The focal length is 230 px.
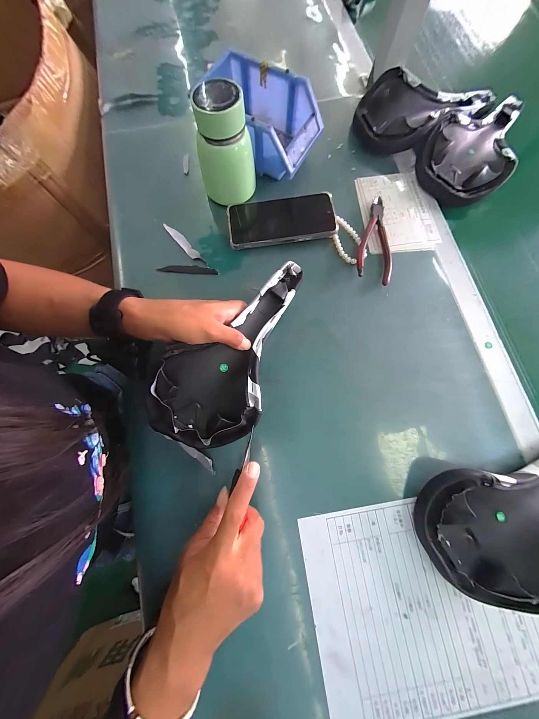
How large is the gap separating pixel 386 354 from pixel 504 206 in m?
0.806

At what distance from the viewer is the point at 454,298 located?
0.354 m

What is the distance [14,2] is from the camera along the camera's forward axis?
0.509 metres

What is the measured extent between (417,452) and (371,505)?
0.092m

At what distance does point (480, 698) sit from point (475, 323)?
0.438 m

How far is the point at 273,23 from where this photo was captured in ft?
1.681

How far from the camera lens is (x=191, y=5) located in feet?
1.674

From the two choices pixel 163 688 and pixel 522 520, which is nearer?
pixel 163 688

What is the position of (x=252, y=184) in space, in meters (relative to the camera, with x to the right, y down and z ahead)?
(-0.029, -0.309, 0.412)

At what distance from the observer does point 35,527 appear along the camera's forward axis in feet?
0.489

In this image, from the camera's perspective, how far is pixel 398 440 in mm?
314

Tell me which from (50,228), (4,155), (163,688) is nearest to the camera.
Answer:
(163,688)

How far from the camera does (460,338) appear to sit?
1.115 feet

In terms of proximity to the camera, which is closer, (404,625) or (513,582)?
(513,582)

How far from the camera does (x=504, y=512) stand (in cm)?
26.8

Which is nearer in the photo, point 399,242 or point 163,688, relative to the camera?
point 163,688

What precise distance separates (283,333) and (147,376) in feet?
0.612

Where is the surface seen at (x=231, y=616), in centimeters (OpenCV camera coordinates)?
(-3.2, 21.4, 19.5)

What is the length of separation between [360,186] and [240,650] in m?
0.669

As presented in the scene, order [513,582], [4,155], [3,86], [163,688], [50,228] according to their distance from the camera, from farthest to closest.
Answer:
[3,86]
[50,228]
[4,155]
[513,582]
[163,688]

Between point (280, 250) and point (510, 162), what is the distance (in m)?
0.387

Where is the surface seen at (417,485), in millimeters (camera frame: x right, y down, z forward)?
(188, 160, 296)

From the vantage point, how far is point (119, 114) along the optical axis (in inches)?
17.06
